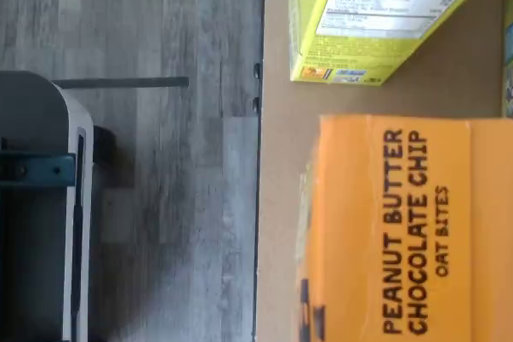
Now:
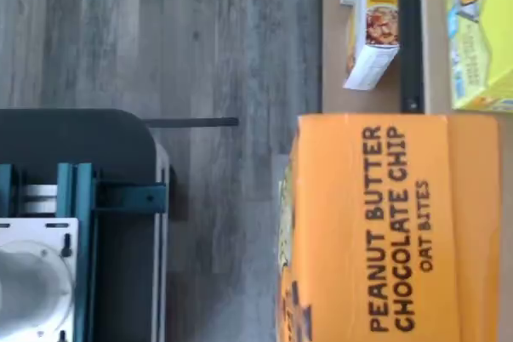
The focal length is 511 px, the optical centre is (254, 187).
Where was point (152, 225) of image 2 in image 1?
[65, 198]
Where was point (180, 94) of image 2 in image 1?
[126, 52]
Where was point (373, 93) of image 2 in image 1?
hidden
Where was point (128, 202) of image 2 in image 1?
[33, 175]
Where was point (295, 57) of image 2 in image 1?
[250, 10]
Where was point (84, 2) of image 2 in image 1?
out of view
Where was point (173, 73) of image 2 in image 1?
[118, 28]
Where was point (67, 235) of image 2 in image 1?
out of view
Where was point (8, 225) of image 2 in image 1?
out of view
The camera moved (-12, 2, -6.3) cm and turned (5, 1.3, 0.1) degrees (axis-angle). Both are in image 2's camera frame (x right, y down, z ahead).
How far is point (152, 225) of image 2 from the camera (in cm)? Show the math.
Match in image 1: (65, 198)
Lens distortion: small
Corrected for the turn = (65, 198) rotated by (-5, -1.3, -0.1) degrees = (51, 243)
Disparity in x = 51 - 152 = -101 px
Pixels from centre = 51 - 254 = -203 px
Depth = (focal length * move right - pixels from centre * move ahead) / disparity = (511 * (-12) - (-203) * (-6.3)) / (-101) = (-6132 - 1278.9) / (-101) = -7410.9 / (-101) = 73.4 cm
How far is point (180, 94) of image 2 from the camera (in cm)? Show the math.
Match in image 1: (126, 52)
Lens distortion: small
Corrected for the turn = (126, 52) rotated by (-5, -1.3, -0.1) degrees = (116, 98)
Disparity in x = 116 - 180 = -64 px
Pixels from centre = 116 - 254 = -138 px
Depth = (focal length * move right - pixels from centre * move ahead) / disparity = (511 * (-12) - (-138) * (-6.3)) / (-64) = (-6132 - 869.4) / (-64) = -7001.4 / (-64) = 109.4 cm
